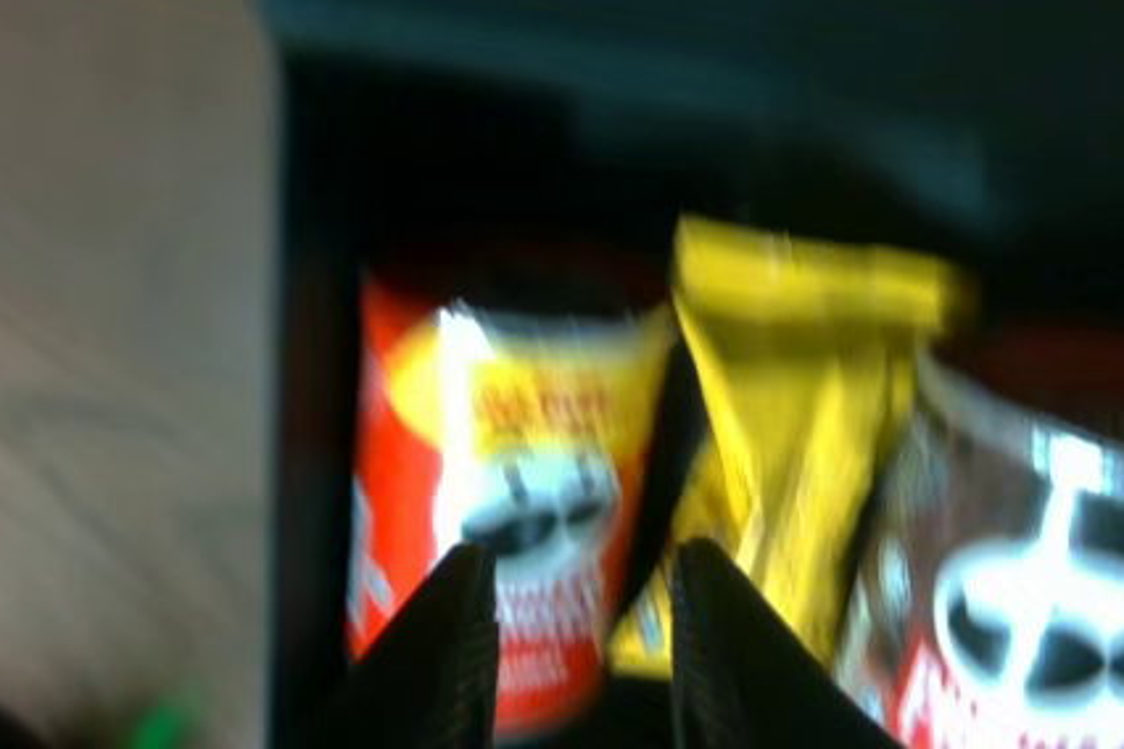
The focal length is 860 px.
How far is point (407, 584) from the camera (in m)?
0.188
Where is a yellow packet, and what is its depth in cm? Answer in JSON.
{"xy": [811, 317], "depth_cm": 18.4}
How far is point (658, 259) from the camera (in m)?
0.211
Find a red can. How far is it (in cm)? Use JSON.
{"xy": [518, 336], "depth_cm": 16.6}
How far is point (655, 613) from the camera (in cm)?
20.7
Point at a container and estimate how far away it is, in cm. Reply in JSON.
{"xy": [1112, 494], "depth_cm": 13.7}
